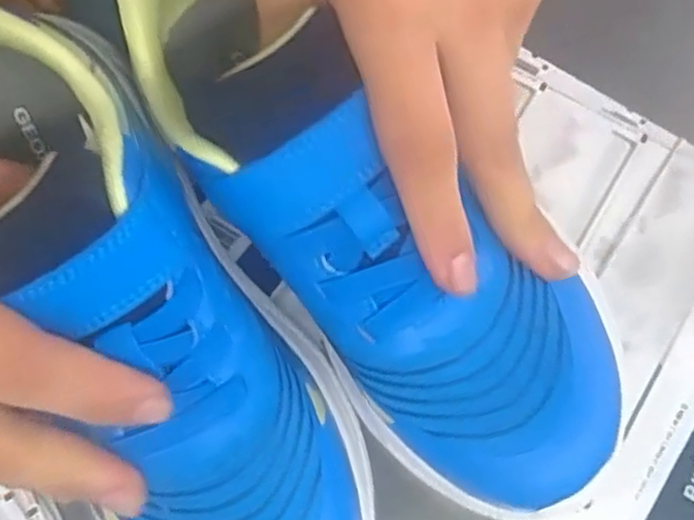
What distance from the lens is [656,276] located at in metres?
0.266

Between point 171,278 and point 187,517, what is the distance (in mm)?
75

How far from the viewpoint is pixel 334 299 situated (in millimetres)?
214

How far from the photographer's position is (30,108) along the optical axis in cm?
25.6

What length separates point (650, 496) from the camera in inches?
9.64

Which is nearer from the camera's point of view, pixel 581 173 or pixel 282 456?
pixel 282 456

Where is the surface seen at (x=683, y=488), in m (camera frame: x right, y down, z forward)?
(0.109, 0.074, 0.245)

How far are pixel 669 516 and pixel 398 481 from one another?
8.8cm

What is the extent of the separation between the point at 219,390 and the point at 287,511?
0.043m

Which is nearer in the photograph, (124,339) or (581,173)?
(124,339)

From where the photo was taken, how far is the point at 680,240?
0.266m

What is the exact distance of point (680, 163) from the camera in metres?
0.275

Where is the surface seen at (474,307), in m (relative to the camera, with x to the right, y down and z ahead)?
(0.037, 0.014, 0.218)

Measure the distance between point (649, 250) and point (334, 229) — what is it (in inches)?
5.08

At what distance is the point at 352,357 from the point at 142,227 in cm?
7.2

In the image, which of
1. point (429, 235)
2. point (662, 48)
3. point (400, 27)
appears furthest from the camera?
point (662, 48)

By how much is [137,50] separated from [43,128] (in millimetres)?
52

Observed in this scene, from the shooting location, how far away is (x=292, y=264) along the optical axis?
219 millimetres

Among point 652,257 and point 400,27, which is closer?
point 400,27

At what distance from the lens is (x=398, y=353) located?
0.712ft

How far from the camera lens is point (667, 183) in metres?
0.274

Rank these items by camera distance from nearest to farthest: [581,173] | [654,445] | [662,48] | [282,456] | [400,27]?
[400,27] < [282,456] < [654,445] < [581,173] < [662,48]

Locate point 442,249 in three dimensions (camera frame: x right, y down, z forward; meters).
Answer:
(0.026, -0.003, 0.205)
